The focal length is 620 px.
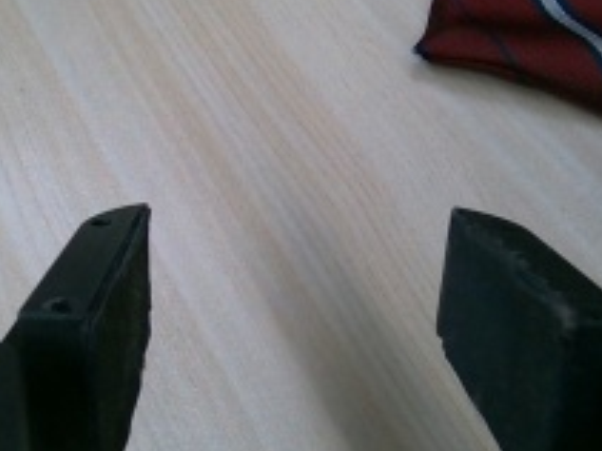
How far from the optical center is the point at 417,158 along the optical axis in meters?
0.157

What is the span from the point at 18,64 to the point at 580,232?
160 millimetres

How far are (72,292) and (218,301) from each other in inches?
3.32

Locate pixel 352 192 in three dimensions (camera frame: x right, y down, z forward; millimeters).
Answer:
(12, -8, 157)

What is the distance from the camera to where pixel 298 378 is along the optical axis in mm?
149

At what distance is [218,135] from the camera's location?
6.51 inches

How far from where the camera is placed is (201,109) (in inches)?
6.59

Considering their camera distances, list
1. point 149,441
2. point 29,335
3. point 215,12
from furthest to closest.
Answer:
point 215,12 → point 149,441 → point 29,335

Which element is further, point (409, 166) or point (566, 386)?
point (409, 166)

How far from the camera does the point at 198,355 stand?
153mm

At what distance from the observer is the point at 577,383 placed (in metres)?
0.073

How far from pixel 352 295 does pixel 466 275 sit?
0.058 meters

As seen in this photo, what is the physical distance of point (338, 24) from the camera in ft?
0.552

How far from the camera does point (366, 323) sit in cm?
15.0

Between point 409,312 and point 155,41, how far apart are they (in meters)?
0.103

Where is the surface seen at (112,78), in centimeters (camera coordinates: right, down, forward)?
(-5.5, -4.2, 17.3)

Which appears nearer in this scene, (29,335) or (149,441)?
(29,335)

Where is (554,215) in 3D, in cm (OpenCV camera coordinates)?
(5.8, -0.2, 15.0)

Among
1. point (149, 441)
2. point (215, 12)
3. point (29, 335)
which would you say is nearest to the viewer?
point (29, 335)

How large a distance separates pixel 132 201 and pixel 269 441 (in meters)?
0.071

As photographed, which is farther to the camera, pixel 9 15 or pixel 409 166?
pixel 9 15

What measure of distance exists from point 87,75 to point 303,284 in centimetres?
8.8

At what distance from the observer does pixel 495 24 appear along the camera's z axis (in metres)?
0.155
